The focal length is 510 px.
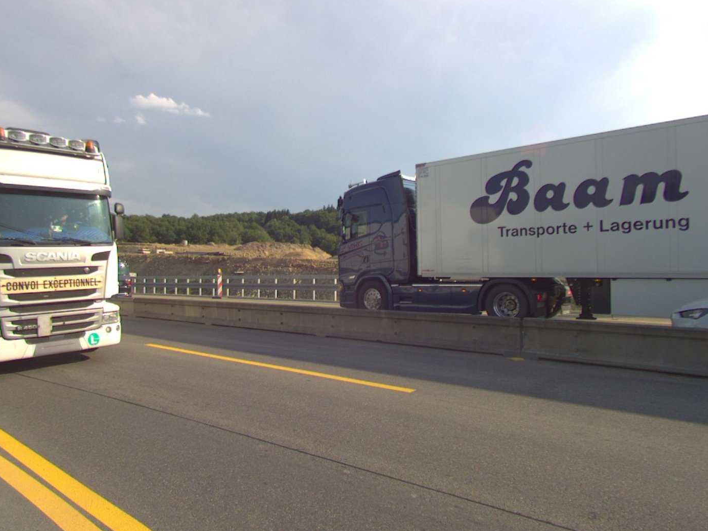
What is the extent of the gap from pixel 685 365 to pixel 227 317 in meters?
9.16

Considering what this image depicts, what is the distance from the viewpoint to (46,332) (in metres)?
7.36

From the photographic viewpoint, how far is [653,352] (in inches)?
282

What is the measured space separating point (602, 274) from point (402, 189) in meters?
5.21

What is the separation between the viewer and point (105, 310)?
8308mm

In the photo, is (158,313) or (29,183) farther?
(158,313)

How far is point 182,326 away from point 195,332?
5.18 feet

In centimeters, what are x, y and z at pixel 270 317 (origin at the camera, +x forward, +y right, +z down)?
(1152, -191, 115)

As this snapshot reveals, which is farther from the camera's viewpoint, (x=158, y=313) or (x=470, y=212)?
(x=158, y=313)

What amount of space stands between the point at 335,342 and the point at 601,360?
177 inches

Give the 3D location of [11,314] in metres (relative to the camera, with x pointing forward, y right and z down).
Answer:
(7.00, -5.05, 0.70)

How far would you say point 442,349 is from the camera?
8872mm

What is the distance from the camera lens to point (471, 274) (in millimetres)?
12671

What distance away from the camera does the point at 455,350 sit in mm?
8794

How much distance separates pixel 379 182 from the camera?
14723 mm

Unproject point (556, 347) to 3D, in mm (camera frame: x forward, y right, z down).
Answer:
(7830, 2915, 1155)

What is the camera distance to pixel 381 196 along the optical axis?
14.3 m

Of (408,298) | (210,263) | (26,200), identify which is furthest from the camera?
(210,263)

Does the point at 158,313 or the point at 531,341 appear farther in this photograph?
the point at 158,313

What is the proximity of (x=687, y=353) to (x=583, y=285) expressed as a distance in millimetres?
4524

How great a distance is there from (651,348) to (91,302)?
826 centimetres

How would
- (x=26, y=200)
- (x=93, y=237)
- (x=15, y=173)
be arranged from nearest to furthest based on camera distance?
(x=15, y=173)
(x=93, y=237)
(x=26, y=200)

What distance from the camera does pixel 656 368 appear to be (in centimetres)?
704
